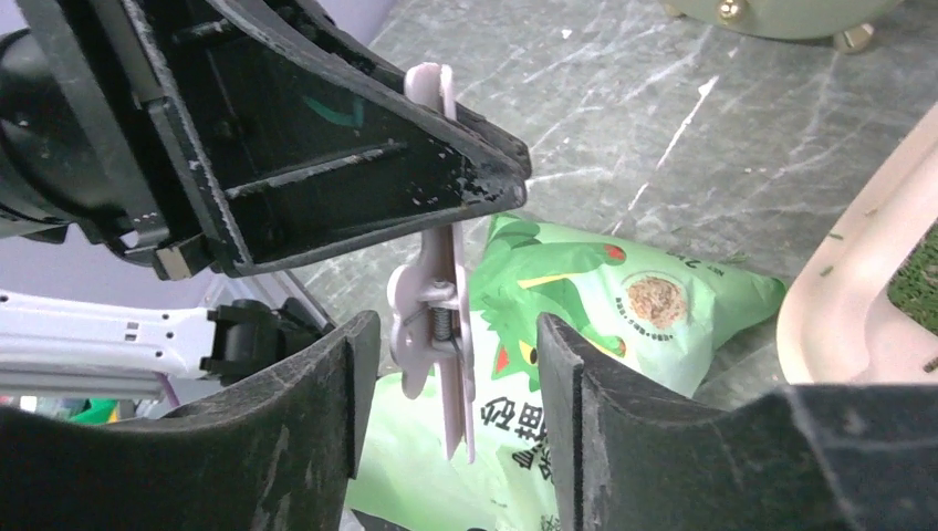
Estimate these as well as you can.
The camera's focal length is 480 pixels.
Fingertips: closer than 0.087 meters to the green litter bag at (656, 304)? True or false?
False.
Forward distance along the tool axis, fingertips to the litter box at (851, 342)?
Approx. 0.048 meters.
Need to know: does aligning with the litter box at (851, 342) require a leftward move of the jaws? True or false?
False.
